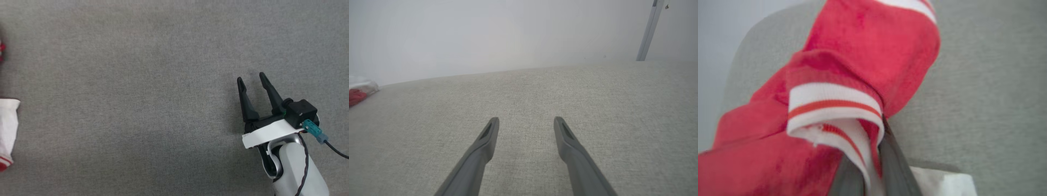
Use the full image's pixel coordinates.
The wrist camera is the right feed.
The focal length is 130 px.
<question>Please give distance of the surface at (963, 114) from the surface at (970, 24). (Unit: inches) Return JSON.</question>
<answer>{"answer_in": 5.8}</answer>
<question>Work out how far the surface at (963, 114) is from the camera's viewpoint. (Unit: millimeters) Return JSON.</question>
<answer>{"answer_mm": 139}</answer>
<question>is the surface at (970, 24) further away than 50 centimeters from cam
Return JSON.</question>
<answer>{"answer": false}</answer>
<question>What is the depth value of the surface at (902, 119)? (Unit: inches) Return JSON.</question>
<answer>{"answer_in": 5.9}</answer>
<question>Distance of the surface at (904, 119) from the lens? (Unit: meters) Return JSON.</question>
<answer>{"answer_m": 0.148}</answer>
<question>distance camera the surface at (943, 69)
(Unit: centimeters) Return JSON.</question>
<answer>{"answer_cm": 16.7}</answer>
